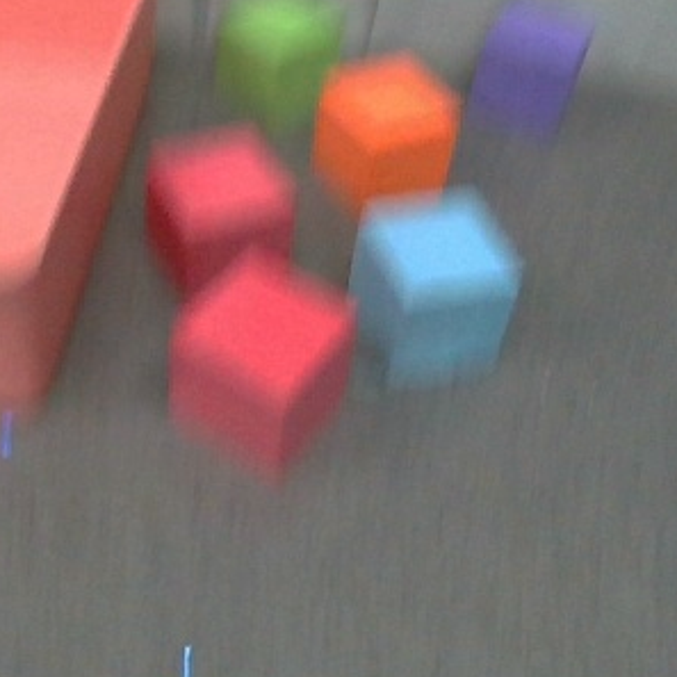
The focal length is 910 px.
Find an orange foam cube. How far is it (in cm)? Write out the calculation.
Location: (386, 137)
Opposite edges: (313, 152), (459, 105)
Apparent size = √((459 − 313)² + (152 − 105)²) = 153 px
True size ≈ 9.3 cm
Distance from the camera = focal length × true size / apparent size = 910 × 9.3 / 153 = 55.3 cm
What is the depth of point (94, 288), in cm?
47.9
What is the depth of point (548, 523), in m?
0.39
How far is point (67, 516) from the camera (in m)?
0.38
